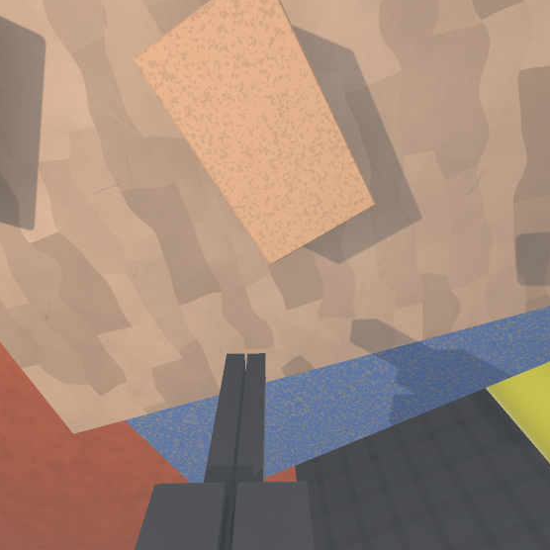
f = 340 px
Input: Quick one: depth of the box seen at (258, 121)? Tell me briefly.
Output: It's about 133 millimetres away.
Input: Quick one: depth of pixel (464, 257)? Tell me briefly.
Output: It's about 229 millimetres away.
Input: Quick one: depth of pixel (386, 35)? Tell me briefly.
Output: It's about 173 millimetres away.
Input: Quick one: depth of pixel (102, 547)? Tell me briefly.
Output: It's about 1486 millimetres away.
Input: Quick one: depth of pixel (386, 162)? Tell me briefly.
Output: It's about 200 millimetres away.
